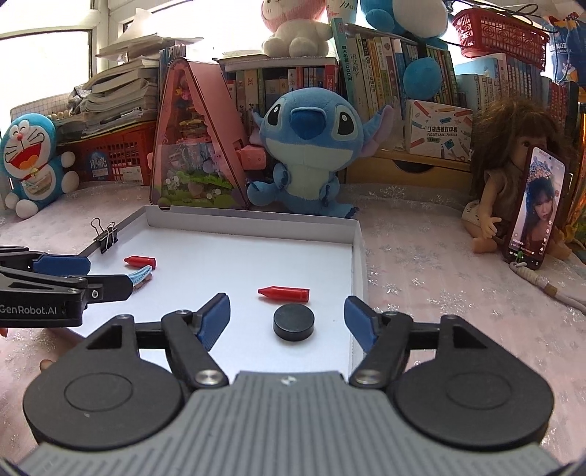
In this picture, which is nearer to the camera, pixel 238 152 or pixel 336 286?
pixel 336 286

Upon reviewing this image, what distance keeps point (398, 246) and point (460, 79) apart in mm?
362

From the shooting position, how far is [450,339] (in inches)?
2.68

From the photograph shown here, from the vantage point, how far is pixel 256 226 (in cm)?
33.4

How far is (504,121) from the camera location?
0.265 meters

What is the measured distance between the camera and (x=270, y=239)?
331 millimetres

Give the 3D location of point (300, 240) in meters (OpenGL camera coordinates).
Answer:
(0.013, -0.009, -0.328)

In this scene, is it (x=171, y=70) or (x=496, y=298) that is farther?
(x=171, y=70)

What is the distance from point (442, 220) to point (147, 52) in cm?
67.6

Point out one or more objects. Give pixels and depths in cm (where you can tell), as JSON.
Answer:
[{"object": "Doraemon plush", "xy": [33, 161]}, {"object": "shallow white tray", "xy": [357, 256]}, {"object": "doll", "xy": [513, 183], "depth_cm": 29.8}, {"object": "black puck", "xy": [294, 322], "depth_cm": 20.4}, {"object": "phone", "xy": [535, 209]}, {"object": "light blue hair clip", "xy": [141, 276], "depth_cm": 24.7}]

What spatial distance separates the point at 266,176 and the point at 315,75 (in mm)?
205

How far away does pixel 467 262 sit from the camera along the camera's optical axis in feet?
0.934

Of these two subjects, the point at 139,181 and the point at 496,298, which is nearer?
the point at 496,298

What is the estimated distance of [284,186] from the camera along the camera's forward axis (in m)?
0.372

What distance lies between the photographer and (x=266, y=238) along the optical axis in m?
0.333

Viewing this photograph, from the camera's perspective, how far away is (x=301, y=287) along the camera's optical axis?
25.5cm

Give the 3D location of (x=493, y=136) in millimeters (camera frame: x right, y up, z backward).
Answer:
(285, 136, -286)

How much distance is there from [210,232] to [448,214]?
0.370m
